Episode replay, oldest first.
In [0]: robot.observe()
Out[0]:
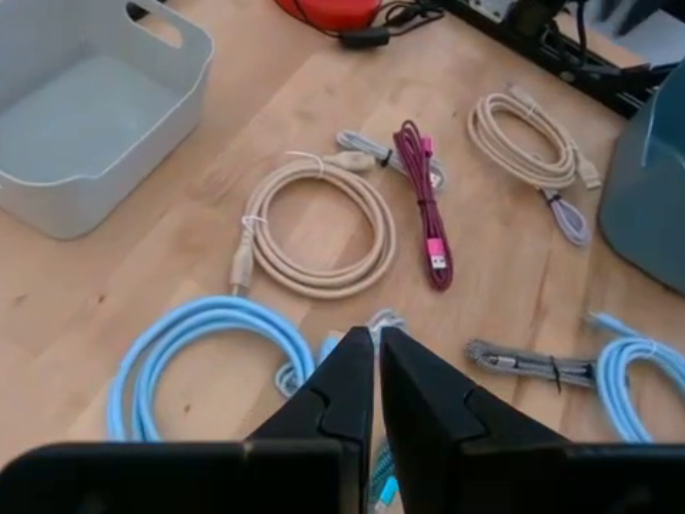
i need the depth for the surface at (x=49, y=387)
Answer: 296 millimeters
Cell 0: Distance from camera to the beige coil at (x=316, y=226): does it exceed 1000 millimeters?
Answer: no
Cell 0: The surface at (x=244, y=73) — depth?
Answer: 481 millimeters
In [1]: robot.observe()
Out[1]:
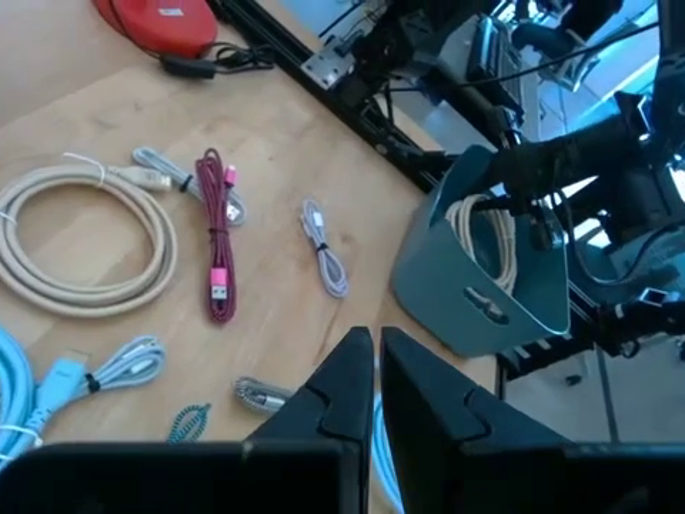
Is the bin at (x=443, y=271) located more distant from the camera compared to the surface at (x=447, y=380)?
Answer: yes
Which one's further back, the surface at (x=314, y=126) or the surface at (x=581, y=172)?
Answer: the surface at (x=314, y=126)
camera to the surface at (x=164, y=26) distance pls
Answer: 527 millimeters
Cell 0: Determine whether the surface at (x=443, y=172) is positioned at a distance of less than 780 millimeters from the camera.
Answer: yes
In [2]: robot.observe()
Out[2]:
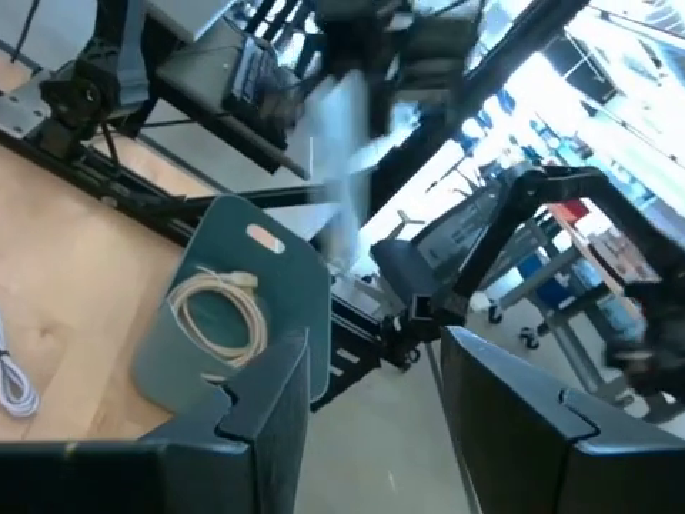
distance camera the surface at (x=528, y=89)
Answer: 4806 millimeters
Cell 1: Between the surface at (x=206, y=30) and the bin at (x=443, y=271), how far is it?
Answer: 414 millimeters
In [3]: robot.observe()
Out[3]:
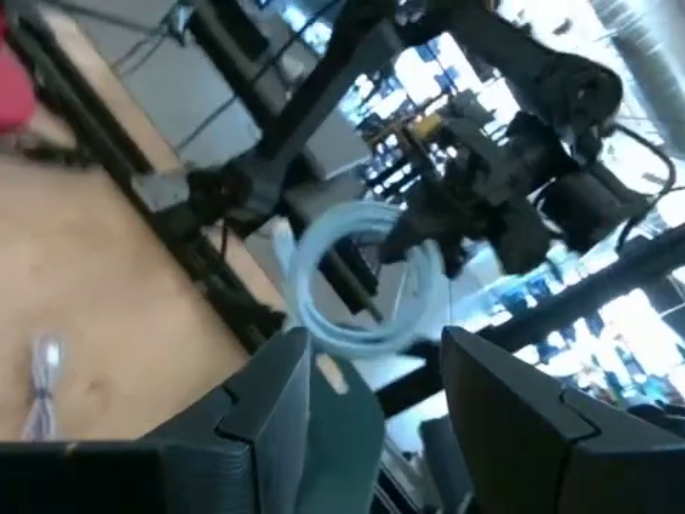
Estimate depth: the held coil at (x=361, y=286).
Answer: 960 millimeters
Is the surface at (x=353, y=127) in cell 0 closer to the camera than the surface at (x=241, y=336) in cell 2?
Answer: yes
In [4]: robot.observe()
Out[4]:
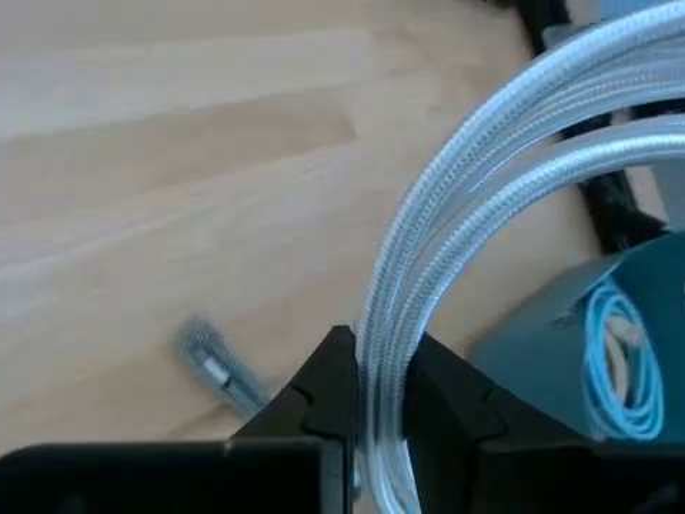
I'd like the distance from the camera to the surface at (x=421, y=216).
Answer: 81 millimeters
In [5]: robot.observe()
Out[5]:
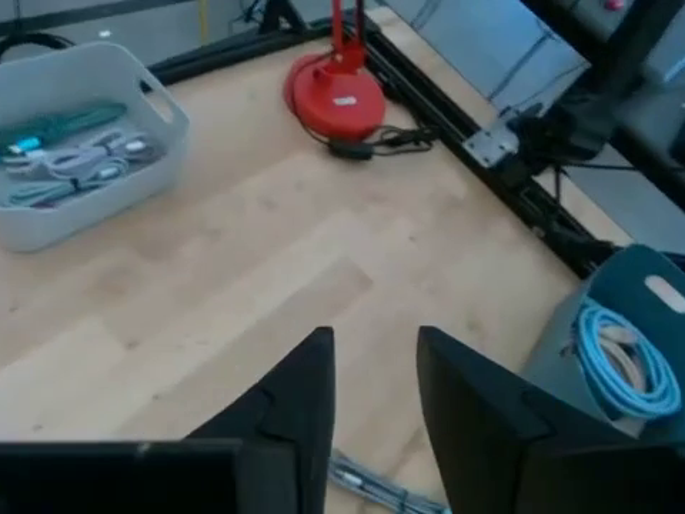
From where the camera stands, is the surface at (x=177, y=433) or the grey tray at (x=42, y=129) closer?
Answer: the surface at (x=177, y=433)
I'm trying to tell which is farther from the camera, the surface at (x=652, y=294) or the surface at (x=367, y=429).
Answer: the surface at (x=652, y=294)
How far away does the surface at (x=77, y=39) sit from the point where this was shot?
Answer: 1702 millimeters
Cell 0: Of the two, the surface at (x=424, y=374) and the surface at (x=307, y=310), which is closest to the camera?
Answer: the surface at (x=424, y=374)
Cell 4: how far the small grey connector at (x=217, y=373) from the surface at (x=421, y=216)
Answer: 222 millimeters
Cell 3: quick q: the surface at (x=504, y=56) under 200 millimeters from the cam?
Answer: no
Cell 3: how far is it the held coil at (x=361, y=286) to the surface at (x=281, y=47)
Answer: 544 millimeters
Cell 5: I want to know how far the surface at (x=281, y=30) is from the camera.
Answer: 687 millimeters
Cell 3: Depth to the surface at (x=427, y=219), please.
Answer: 401 millimeters
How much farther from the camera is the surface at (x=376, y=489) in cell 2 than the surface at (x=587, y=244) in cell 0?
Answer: 1348 millimeters
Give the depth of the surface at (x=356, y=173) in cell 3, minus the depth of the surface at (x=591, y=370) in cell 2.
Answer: -2117 millimeters
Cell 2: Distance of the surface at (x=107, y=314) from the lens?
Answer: 496 millimeters
